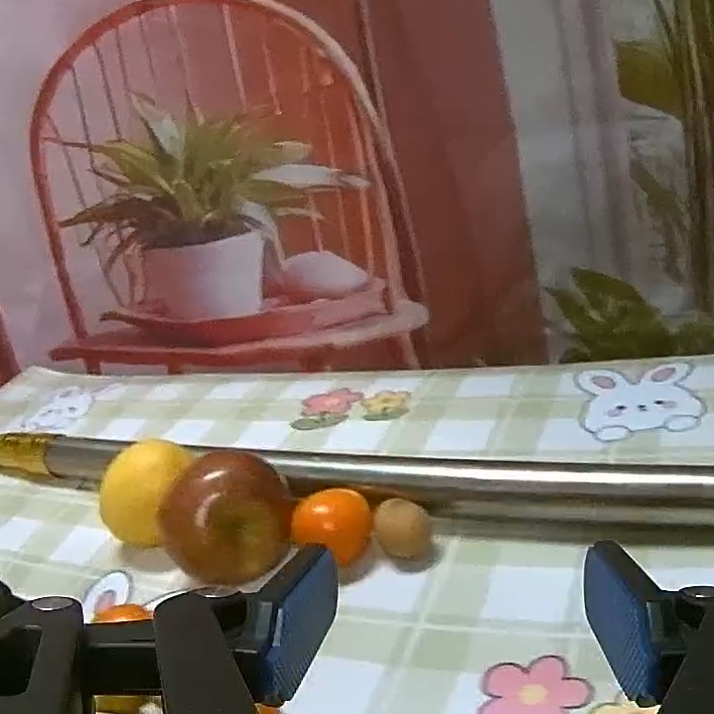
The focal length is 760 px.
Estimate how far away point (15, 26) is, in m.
0.62
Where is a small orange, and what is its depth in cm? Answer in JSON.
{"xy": [333, 520], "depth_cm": 33.7}
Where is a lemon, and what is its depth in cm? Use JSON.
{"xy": [138, 478], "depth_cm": 35.7}
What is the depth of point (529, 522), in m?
0.34
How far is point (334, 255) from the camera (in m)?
0.70
